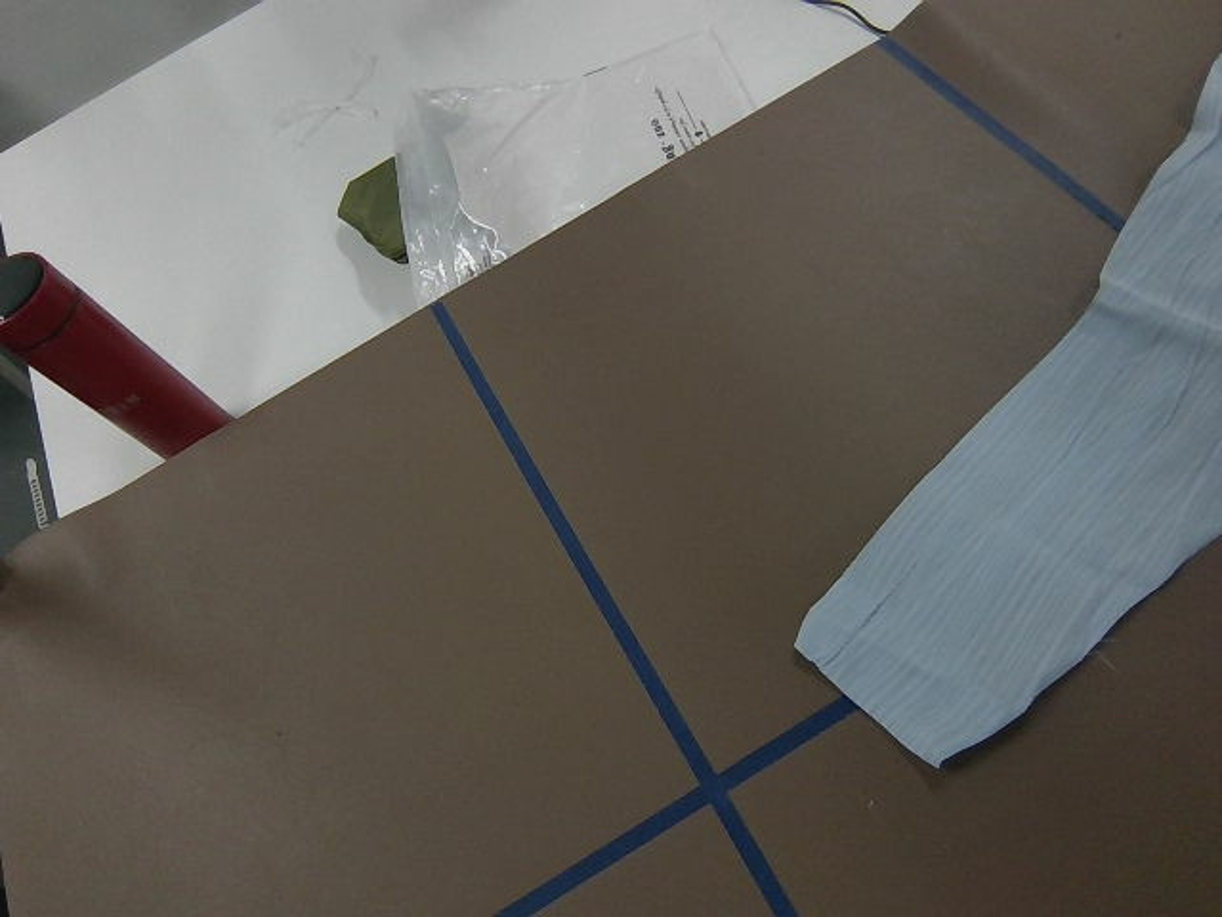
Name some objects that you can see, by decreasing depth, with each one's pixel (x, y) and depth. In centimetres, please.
1. green fabric piece: [369, 203]; 88.0 cm
2. clear plastic bag: [485, 174]; 86.6 cm
3. red thermos bottle: [46, 319]; 60.2 cm
4. light blue cloth: [1098, 476]; 49.5 cm

